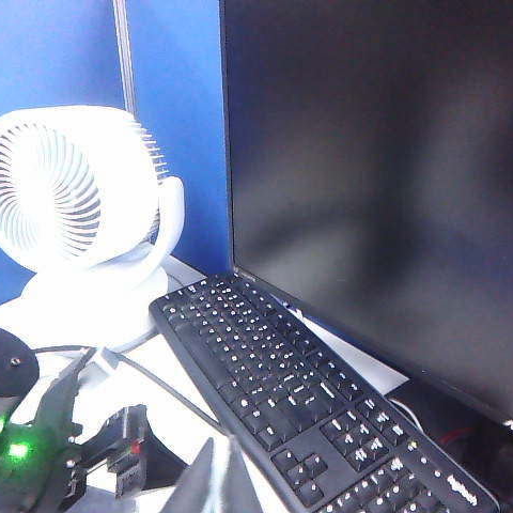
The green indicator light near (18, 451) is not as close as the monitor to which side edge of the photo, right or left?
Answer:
right
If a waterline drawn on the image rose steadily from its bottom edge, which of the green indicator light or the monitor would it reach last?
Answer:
the monitor
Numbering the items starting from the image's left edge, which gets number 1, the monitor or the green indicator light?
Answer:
the green indicator light
